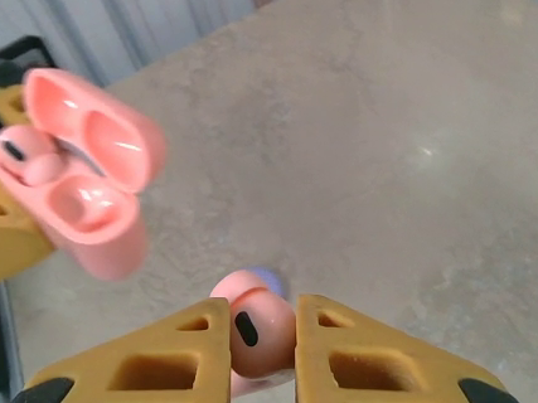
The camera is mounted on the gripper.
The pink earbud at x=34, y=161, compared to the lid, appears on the left side in the image.
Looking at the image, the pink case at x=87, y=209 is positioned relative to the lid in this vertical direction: down.
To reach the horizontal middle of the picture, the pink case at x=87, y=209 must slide right.
